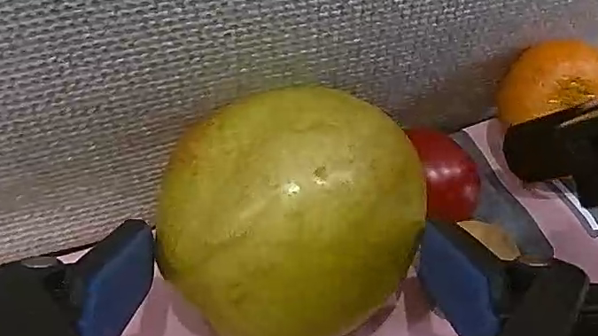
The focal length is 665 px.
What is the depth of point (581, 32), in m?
0.22
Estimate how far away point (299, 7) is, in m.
0.17
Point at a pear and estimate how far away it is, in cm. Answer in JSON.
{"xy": [290, 218], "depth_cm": 14.2}
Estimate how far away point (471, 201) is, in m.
0.19
